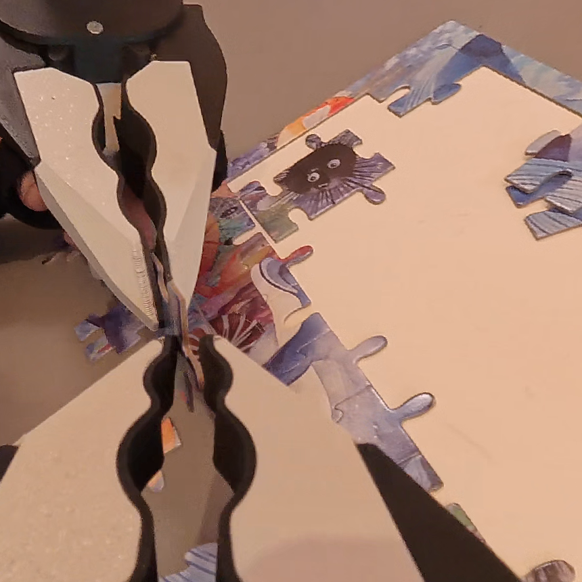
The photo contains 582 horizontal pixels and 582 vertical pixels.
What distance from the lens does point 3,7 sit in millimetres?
199

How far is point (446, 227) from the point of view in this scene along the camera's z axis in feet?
0.876

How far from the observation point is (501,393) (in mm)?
206

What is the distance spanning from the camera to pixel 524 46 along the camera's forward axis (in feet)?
1.087

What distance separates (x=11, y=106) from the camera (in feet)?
0.598

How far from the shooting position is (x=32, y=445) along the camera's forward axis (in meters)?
0.083

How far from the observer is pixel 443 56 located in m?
0.348
